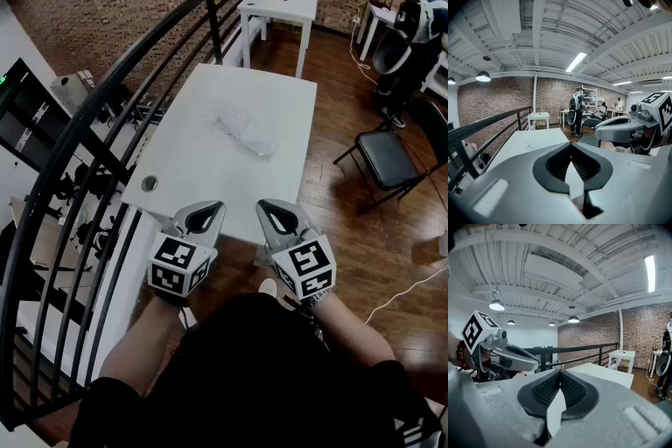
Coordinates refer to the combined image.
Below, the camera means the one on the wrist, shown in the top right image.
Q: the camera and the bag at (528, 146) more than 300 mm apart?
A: Yes.
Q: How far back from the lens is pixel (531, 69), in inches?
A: 94.4 in.
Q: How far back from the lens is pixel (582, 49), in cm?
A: 157.7 cm.
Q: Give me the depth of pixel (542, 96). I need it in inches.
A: 120.2 in.
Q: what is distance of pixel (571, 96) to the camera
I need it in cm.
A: 337.3 cm.
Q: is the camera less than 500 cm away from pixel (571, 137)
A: Yes.
